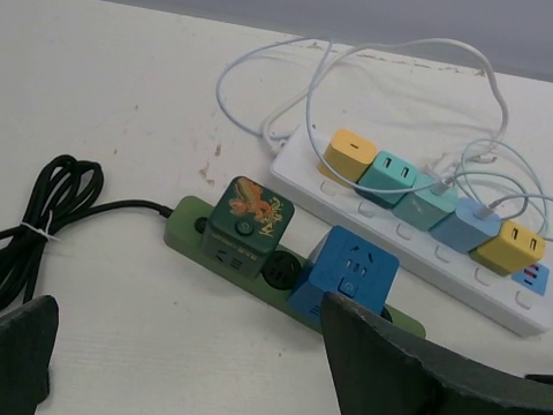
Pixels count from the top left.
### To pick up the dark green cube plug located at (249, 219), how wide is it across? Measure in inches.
2.2 inches

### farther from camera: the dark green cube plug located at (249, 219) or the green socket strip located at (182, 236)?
The green socket strip

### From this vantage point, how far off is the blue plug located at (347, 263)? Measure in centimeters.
34.0 centimeters

